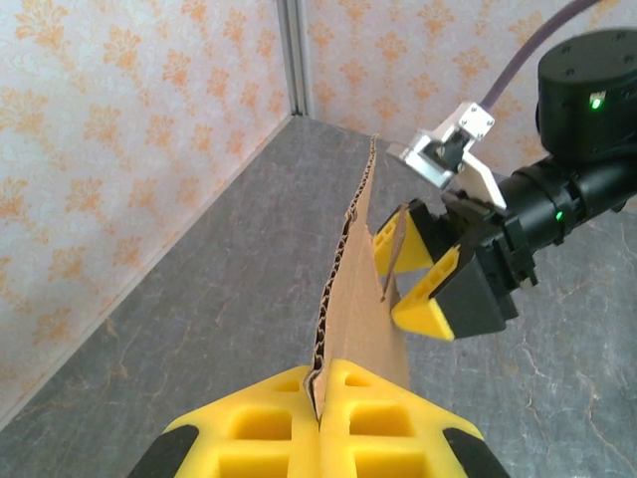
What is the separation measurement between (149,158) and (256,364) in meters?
0.338

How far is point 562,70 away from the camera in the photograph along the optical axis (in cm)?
23.3

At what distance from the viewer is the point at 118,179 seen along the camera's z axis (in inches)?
21.48

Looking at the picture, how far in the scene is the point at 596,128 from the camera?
9.17 inches

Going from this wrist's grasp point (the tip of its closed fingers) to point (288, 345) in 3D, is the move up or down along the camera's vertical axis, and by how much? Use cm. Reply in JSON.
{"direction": "down", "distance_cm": 10.8}

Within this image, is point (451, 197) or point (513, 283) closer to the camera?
point (513, 283)

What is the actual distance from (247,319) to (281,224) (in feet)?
0.584

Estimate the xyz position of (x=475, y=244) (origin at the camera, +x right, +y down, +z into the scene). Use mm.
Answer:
(98, 3, 237)

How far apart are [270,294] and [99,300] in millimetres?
260

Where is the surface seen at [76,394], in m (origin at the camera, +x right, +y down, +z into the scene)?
(-0.312, 0.203, 0.508)

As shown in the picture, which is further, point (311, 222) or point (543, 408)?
point (311, 222)

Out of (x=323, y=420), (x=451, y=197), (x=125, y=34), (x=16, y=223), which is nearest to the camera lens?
(x=323, y=420)

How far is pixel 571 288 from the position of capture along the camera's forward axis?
0.555m

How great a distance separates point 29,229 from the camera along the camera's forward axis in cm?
45.9

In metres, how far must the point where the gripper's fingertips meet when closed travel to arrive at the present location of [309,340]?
0.453

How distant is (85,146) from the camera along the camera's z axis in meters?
0.486

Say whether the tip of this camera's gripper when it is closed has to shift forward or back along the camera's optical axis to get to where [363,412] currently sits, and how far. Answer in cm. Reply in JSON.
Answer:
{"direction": "back", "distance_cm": 2.2}

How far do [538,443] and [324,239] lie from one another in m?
0.387

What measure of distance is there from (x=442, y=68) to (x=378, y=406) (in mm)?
714

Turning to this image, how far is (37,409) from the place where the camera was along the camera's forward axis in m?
0.500

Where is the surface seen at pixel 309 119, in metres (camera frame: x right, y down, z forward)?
(-0.010, -0.257, 0.838)

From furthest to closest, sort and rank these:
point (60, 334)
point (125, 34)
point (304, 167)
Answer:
point (304, 167) > point (60, 334) > point (125, 34)

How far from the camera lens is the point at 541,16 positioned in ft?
1.791

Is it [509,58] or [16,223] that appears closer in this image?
[16,223]

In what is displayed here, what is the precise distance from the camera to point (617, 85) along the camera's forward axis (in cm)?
21.3

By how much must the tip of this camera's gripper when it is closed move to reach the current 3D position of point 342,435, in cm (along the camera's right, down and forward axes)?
(0.3, -0.4, -3.2)

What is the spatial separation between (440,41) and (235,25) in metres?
0.339
